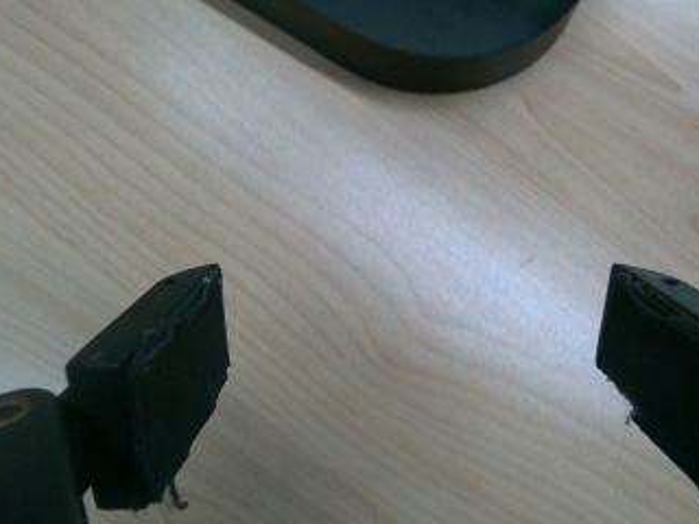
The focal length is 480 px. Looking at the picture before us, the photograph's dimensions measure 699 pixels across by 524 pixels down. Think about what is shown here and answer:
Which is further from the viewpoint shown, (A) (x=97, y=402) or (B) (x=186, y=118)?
(B) (x=186, y=118)

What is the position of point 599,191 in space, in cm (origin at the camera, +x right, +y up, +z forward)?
(11.3, 3.2, 20.9)

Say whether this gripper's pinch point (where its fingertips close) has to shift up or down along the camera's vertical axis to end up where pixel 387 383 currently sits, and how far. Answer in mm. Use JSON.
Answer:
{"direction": "down", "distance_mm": 44}

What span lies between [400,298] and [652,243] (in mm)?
115

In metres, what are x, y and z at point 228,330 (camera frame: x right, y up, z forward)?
(-0.051, -0.029, 0.202)

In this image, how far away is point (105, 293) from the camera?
0.207 meters

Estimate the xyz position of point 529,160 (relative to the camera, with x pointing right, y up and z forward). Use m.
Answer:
(0.082, 0.046, 0.212)

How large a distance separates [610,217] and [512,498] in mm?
128

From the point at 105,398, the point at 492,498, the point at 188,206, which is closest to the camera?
the point at 105,398

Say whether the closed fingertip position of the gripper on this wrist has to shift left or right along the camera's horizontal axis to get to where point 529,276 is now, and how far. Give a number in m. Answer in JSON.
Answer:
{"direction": "right", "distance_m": 0.064}

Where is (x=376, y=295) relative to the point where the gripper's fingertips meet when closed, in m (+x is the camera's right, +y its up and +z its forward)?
(-0.002, -0.008, 0.091)

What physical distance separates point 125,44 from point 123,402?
8.59 inches

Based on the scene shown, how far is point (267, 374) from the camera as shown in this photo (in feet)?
0.651

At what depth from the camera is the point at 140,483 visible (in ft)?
0.221

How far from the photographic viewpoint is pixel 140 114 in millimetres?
222

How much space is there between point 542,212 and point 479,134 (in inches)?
1.81

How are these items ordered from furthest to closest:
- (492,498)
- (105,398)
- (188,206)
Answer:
(188,206) → (492,498) → (105,398)

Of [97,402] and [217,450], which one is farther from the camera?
[217,450]

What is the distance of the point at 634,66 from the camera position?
0.220m

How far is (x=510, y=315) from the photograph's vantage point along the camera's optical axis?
20.0 centimetres

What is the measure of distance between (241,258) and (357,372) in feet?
0.228

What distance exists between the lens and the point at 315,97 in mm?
221

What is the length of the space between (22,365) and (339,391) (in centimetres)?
13.2

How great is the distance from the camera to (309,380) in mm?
197

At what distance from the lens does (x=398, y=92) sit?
0.722ft

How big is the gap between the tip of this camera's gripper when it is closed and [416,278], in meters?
0.093

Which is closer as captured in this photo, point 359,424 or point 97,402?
point 97,402
